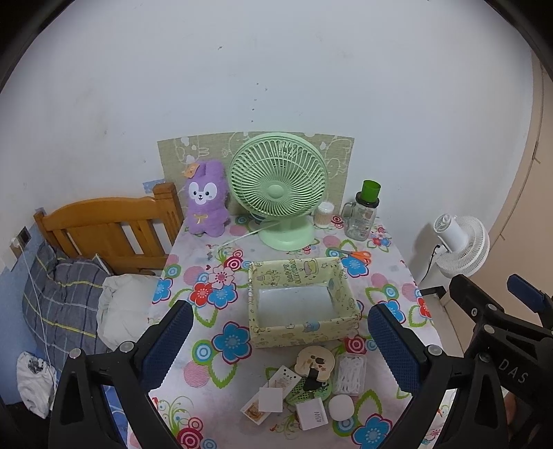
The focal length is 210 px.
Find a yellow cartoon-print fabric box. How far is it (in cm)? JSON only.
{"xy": [327, 271], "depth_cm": 46.9}
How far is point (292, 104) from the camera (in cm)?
48.8
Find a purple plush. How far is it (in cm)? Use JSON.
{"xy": [206, 189], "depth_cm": 56.6}
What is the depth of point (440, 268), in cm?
70.8
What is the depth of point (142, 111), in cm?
44.0
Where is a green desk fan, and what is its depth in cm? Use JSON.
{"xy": [277, 173], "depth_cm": 39.7}
